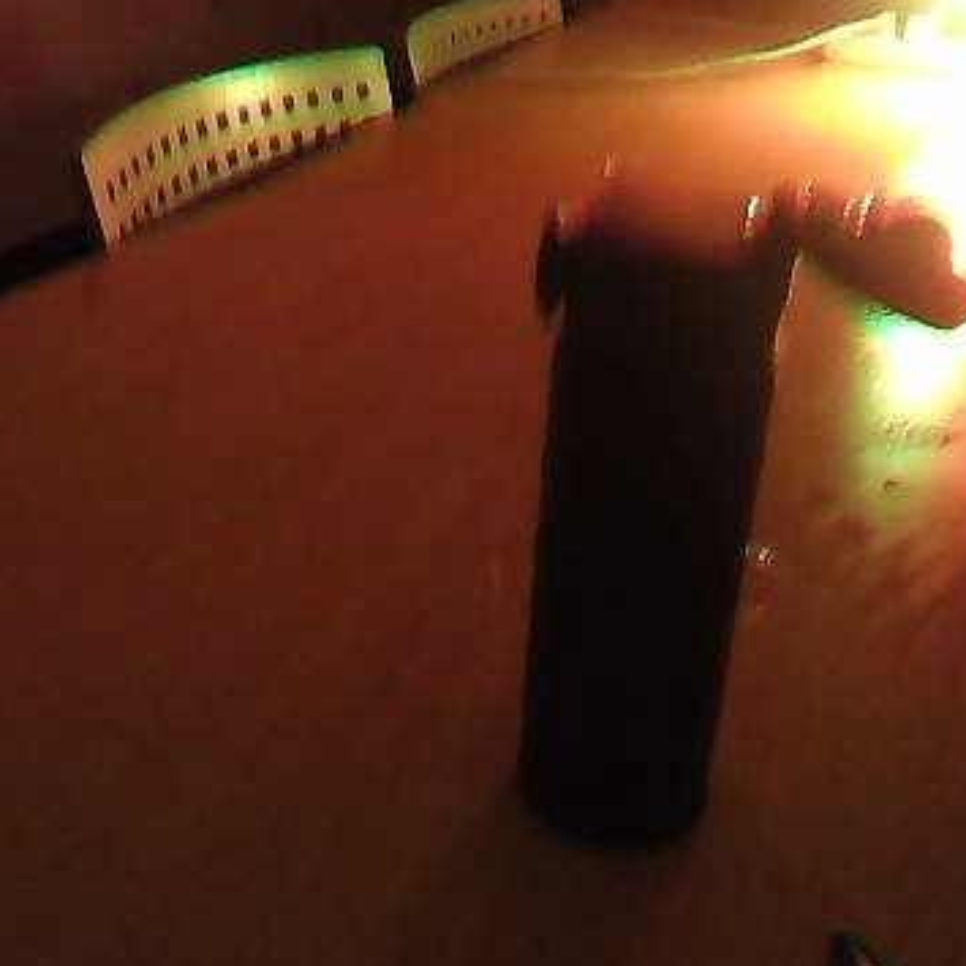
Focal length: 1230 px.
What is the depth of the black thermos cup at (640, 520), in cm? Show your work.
True size ≈ 6.2 cm
Endpoints: (539, 516), (749, 525)
Size in pixels = √((749 − 539)² + (525 − 516)²) = 210 px
Depth = focal length × true size ÷ size in pixels = 1230 × 6.2 ÷ 210 = 36.3 cm
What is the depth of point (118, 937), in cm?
37.5
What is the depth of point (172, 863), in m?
0.402
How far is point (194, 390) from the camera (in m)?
0.722
